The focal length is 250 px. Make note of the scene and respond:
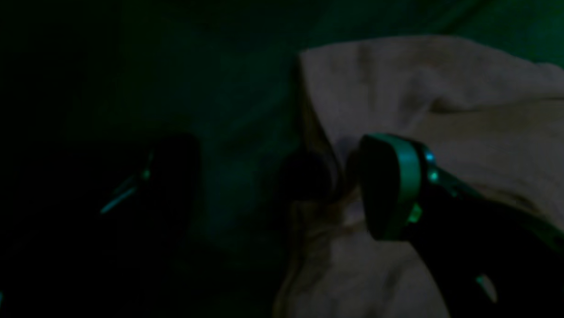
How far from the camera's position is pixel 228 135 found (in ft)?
0.435

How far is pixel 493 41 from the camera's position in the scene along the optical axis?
0.154 metres

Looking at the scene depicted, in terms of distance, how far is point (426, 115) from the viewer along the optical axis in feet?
0.420

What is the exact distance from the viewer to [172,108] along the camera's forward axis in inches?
4.95

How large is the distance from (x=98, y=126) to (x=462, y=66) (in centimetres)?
20.3

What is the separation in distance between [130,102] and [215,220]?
0.072m

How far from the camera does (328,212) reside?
13.8 centimetres

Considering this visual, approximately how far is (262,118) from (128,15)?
77mm

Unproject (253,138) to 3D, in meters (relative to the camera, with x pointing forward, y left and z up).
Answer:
(0.135, 0.015, 0.011)

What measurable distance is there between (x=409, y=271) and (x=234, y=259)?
10.7 centimetres

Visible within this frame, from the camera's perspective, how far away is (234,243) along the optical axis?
0.140 metres

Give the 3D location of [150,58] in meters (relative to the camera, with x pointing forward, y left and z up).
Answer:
(0.121, 0.063, 0.048)

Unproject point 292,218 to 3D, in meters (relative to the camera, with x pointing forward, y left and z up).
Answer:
(0.142, -0.006, -0.034)

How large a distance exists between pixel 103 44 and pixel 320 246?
0.148 m

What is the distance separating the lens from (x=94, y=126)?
12.0cm

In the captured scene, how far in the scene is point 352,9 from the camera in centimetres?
13.5

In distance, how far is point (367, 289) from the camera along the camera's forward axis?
15.3 cm

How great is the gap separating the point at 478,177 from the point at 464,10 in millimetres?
99
